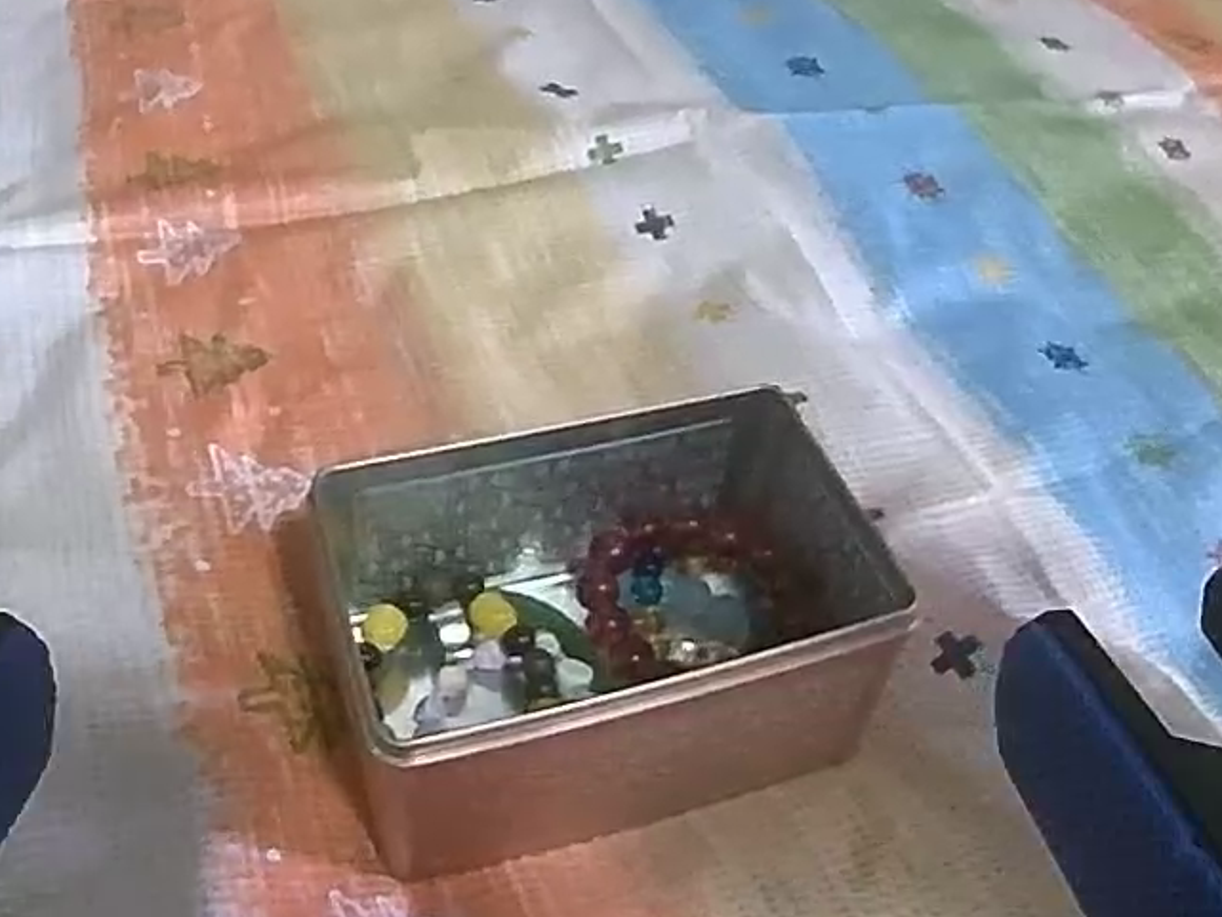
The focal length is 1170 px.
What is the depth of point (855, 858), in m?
0.285
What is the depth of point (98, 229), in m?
0.477
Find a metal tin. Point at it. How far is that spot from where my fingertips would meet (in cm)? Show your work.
Where the fingertips would meet: at (520, 607), depth ≈ 13.1 cm
Metal tin: at (609, 725), depth ≈ 25.7 cm
Forward = object depth - fingertip depth = 25.7 - 13.1 = 12.6 cm
Right of the fingertips ≈ 2.0 cm
Down from the fingertips ≈ 6.3 cm
Distance = sqrt(forward^2 + right^2 + down^2) = sqrt(12.6^2 + 2.0^2 + 6.3^2) = 14.2 cm
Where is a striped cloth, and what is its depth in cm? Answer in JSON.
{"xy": [197, 111], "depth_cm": 55.3}
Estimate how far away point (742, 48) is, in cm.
62.6
